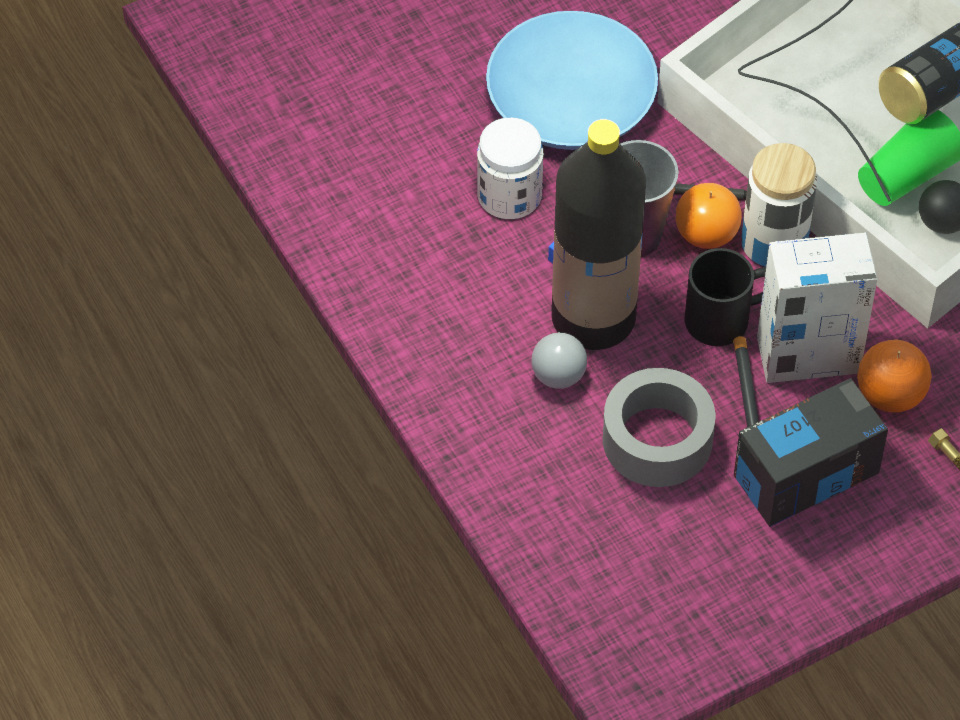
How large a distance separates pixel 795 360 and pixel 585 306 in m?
0.220

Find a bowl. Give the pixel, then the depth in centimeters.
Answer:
[572, 76], 345.6 centimeters

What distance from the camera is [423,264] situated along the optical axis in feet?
10.904

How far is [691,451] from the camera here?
10.304 ft

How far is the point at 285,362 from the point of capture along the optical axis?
4318mm

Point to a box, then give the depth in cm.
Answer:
(810, 452), 309.7 cm

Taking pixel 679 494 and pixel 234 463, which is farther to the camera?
pixel 234 463

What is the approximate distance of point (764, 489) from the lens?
3.115 m

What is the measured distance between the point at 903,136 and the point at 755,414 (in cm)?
35.9

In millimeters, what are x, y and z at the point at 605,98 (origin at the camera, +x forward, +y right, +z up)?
(3440, 136, 284)

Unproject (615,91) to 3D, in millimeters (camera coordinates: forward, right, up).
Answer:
(3443, 147, 291)

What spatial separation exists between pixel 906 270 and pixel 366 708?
3.652 ft

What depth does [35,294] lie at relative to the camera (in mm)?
4379

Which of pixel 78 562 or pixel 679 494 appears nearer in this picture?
pixel 679 494

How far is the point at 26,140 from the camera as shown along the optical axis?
452.5cm

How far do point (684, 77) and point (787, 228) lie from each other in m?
0.221

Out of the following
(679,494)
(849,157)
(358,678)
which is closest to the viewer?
(679,494)

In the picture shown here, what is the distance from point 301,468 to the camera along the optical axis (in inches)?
166.33

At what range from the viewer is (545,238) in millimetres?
3342
